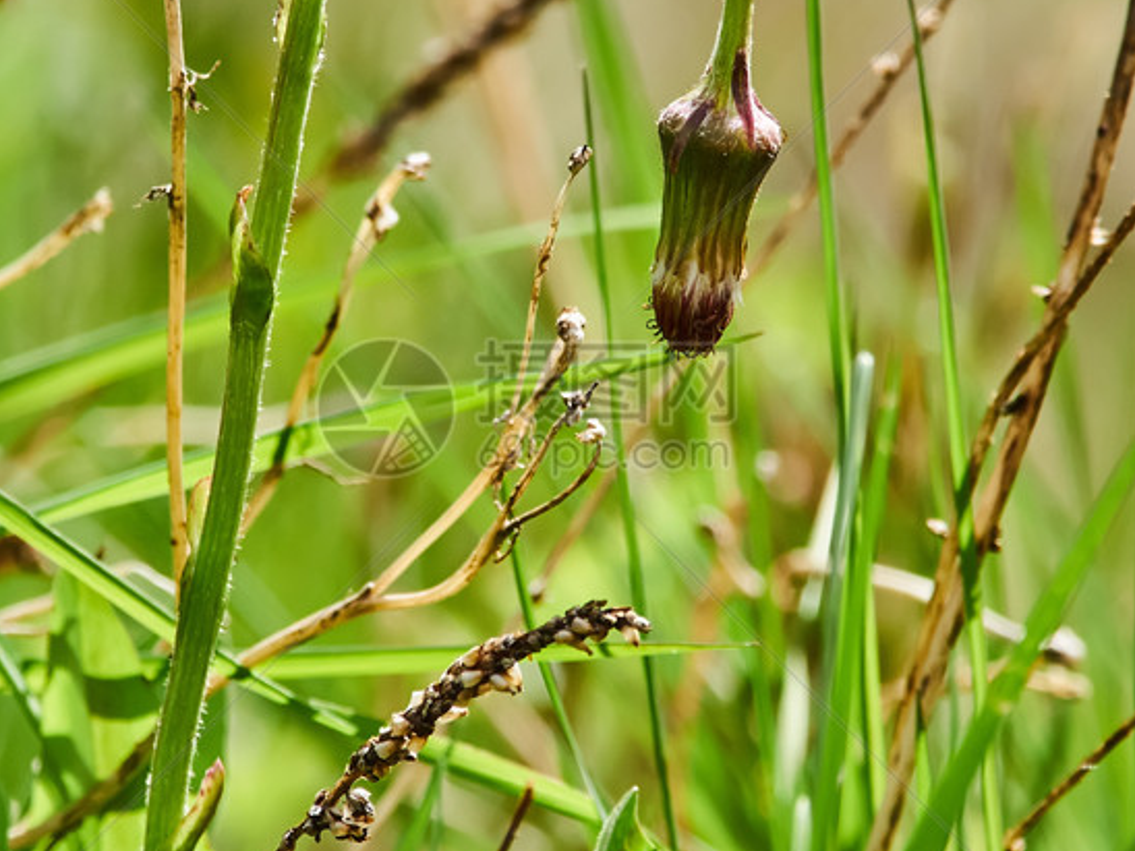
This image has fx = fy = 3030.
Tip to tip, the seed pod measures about 2 cm.
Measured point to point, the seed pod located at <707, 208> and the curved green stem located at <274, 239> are 3 cm apart.
